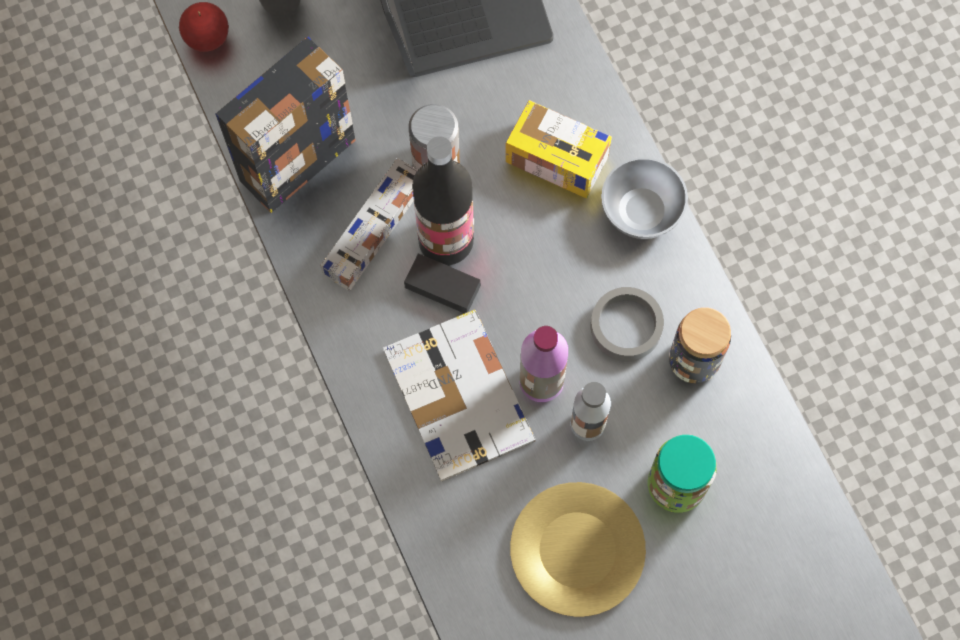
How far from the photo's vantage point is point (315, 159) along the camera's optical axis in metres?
2.26

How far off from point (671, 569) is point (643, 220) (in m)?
0.48

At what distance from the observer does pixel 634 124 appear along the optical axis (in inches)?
91.27

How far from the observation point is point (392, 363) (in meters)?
2.20

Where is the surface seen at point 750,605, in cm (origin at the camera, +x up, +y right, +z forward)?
(-36.3, 34.4, 210.2)

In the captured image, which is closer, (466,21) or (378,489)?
(378,489)

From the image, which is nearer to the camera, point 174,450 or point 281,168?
point 281,168

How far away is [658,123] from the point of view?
3.26 metres

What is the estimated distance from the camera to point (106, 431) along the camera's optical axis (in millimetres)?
3068

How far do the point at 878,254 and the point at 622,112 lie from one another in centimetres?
102.9

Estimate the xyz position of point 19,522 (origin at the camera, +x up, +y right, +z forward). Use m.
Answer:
(-0.369, -0.840, 3.014)

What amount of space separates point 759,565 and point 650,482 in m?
0.18

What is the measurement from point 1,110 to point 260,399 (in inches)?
31.67

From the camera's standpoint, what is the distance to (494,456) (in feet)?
7.07

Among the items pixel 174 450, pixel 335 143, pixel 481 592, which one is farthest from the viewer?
pixel 174 450

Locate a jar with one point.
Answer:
(682,473)

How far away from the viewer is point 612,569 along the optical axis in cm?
211.3

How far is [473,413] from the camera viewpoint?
2175mm
